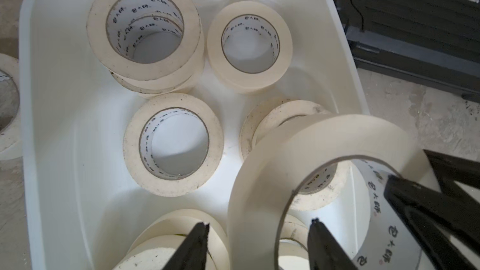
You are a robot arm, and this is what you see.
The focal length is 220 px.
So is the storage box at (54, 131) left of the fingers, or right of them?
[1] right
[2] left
[2] left
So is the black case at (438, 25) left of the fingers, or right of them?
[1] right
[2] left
[1] right
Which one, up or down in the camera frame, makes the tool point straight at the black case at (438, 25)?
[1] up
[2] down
[1] up
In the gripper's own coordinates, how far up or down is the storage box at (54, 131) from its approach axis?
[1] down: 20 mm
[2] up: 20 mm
[1] down: 20 mm
